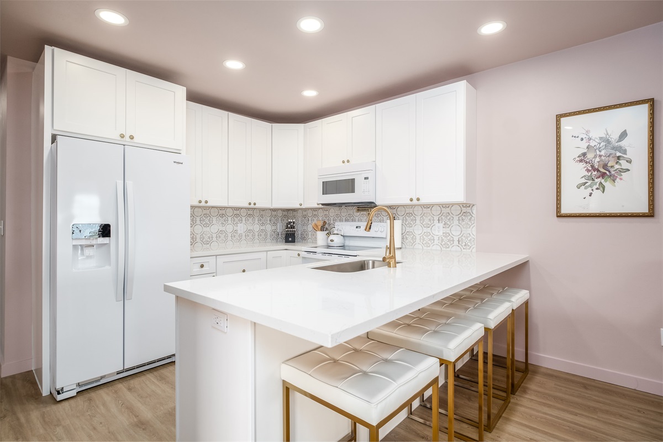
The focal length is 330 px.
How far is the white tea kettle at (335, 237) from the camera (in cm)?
367.2
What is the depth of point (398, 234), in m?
3.385
